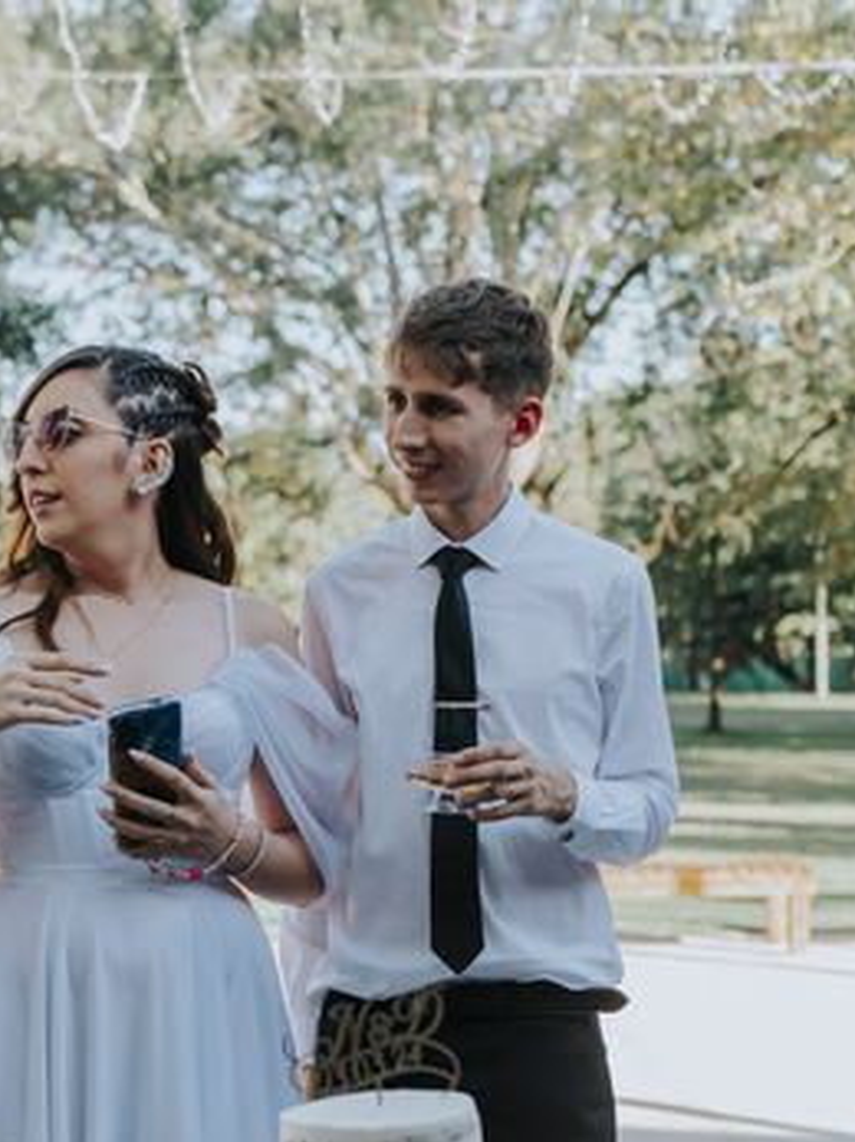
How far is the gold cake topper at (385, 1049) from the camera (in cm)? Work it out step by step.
Edges: (310, 1073), (462, 1064)
Real size ≈ 20.3 cm
Apparent size = √((462 − 310)² + (1073 − 1064)²) = 152 px
Focal length ≈ 2260 px
Distance from the camera = focal length × real size / apparent size = 2260 × 20.3 / 152 = 301.8 cm
